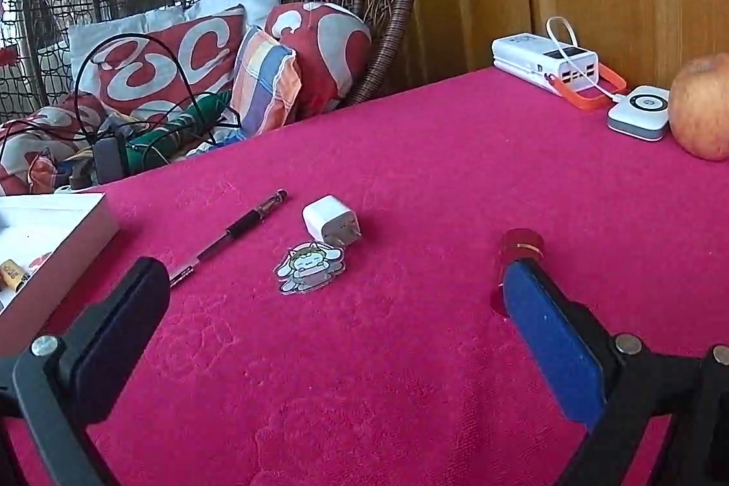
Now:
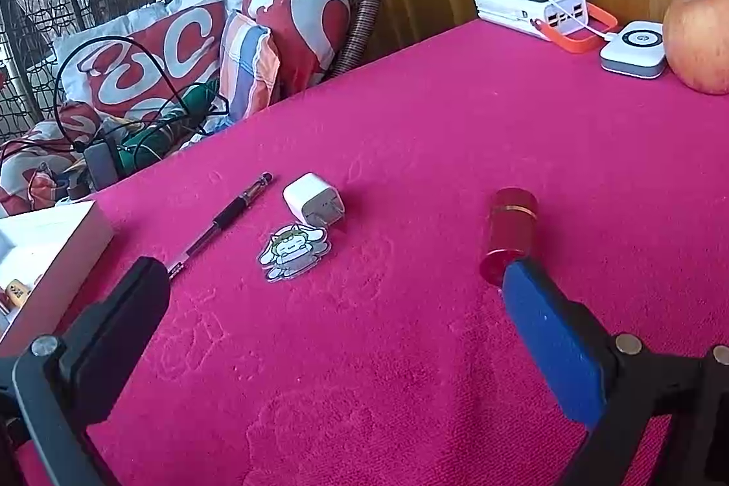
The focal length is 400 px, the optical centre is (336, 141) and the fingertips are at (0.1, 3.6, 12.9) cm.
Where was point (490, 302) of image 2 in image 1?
[496, 328]
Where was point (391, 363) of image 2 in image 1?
[402, 378]
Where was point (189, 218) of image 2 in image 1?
[198, 224]
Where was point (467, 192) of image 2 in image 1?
[477, 229]
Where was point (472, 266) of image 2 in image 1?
[480, 296]
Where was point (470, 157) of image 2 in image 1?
[481, 197]
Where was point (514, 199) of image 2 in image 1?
[524, 238]
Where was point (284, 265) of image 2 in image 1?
[299, 280]
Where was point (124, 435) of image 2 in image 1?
[123, 430]
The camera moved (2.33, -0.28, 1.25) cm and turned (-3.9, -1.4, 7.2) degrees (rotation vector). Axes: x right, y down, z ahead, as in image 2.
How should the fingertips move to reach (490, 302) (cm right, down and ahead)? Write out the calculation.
In image 1: (496, 328)
Lens distortion: too large to triangulate
Estimated depth ≈ 16.1 cm
Right of the camera ≈ 7.0 cm
Down from the camera ≈ 7.3 cm
From the fingertips = (right, down, depth) - fingertips = (7.0, 7.3, 16.1) - (0.1, 3.6, 12.9) = (6.9, 3.7, 3.2) cm
Would closing now pinch that exact spot? no
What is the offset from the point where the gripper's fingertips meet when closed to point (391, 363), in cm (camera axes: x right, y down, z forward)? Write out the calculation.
In image 1: (402, 378)
Lens distortion: too large to triangulate
Estimated depth ≈ 15.4 cm
Right of the camera ≈ 2.4 cm
Down from the camera ≈ 9.7 cm
From the fingertips = (right, down, depth) - fingertips = (2.4, 9.7, 15.4) - (0.1, 3.6, 12.9) = (2.3, 6.1, 2.5) cm
Would closing now pinch that exact spot? no
